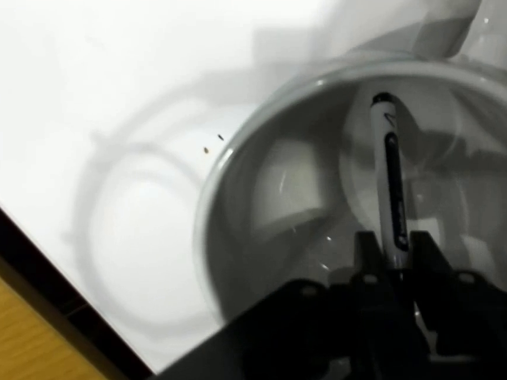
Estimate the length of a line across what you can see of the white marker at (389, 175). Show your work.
Real span ≈ 7.1 cm
Opposite edges: (383, 92), (397, 270)
Apparent span = √((397 − 383)² + (270 − 92)²) = 179 px
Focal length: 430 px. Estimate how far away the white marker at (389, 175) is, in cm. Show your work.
Distance from the camera = focal length × real span / apparent span = 430 × 7.1 / 179 = 17.1 cm
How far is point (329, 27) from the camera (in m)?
0.187
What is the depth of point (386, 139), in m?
0.163
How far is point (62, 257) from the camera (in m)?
0.246
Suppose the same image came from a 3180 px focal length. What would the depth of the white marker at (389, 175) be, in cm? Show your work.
Distance from the camera = focal length × real span / apparent span = 3180 × 7.1 / 179 = 126.1 cm
